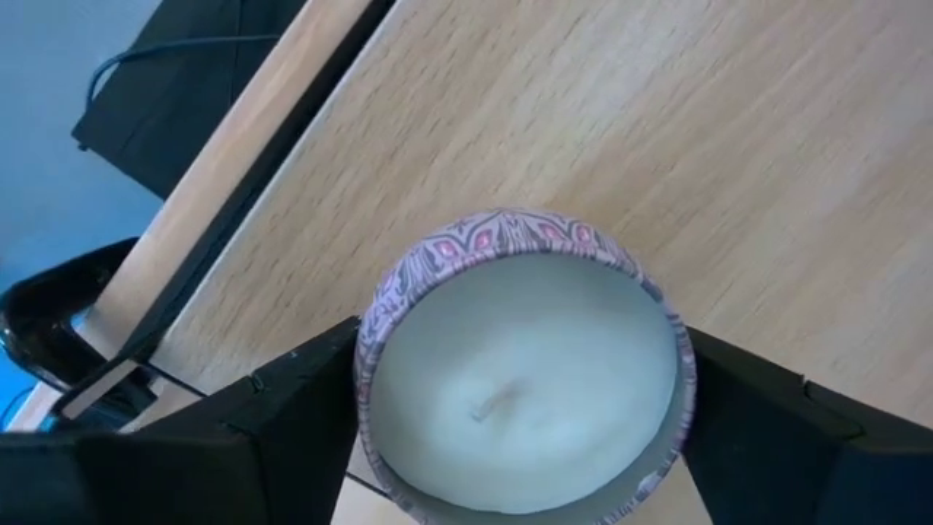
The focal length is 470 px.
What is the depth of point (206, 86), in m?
0.488
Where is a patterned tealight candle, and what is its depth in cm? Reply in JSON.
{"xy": [524, 382], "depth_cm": 8.6}
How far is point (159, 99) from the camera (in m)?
0.491
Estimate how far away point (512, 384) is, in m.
0.086
